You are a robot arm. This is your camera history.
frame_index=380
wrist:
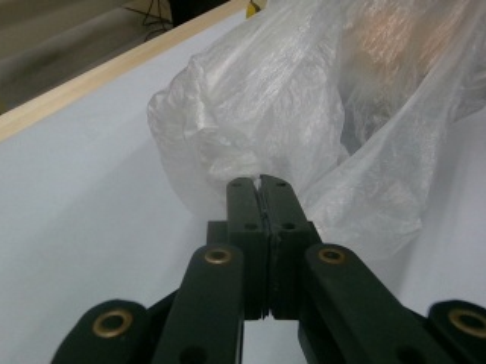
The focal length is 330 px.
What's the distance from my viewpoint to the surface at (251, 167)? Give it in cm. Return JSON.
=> {"result_cm": 14.7}
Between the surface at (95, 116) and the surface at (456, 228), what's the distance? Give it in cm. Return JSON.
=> {"result_cm": 33.2}
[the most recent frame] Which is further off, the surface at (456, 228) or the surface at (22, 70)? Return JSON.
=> {"result": "surface at (22, 70)"}
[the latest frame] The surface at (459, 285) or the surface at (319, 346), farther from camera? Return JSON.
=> {"result": "surface at (459, 285)"}
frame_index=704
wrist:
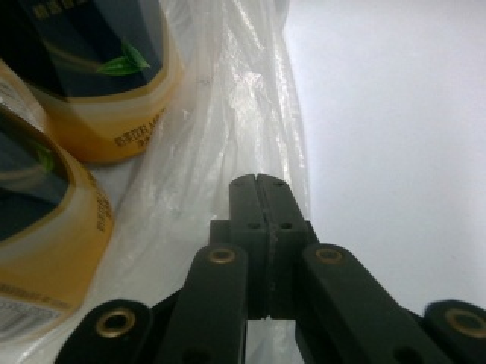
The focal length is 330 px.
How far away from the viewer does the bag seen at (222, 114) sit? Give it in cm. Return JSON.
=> {"result_cm": 12.2}
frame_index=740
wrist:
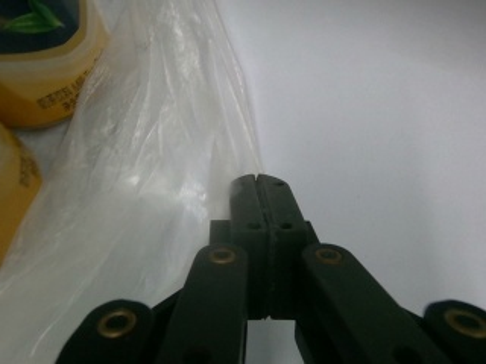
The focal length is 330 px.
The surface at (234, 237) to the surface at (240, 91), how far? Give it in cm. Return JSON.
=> {"result_cm": 6.6}
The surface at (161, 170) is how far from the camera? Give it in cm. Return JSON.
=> {"result_cm": 9.9}
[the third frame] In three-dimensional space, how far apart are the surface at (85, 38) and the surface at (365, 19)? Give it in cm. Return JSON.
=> {"result_cm": 12.6}
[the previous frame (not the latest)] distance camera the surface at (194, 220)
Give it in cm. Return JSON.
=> {"result_cm": 9.9}
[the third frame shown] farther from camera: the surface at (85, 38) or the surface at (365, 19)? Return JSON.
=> {"result": "surface at (365, 19)"}
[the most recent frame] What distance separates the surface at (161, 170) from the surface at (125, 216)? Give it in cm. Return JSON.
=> {"result_cm": 1.7}
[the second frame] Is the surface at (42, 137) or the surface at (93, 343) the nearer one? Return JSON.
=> {"result": "surface at (93, 343)"}
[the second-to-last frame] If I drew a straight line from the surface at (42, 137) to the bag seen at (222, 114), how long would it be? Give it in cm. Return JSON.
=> {"result_cm": 6.1}
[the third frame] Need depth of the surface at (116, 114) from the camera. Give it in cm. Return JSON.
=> {"result_cm": 10.8}
